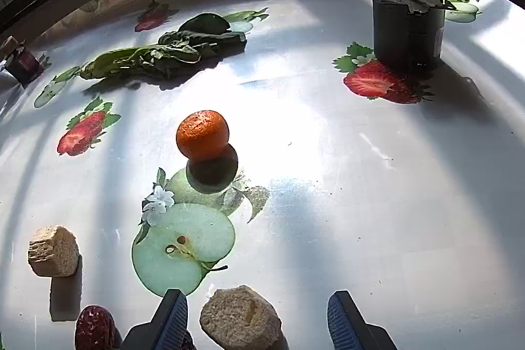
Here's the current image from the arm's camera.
Is the round beige cake too wide for the robot's fingers, which open to 40 millimeters? No
Relative to the black container at pixel (408,26), where is the round beige cake at pixel (240,319) along the camera's left/right, up/down and forward/back axes? Left by 111 millimeters, then down by 167 millimeters, then back by 69 millimeters
From the camera's view, does the date sit to the right or to the left of the black container at pixel (408,26)? Left
To land on the date, should the black container at pixel (408,26) move up or down on screen? Down
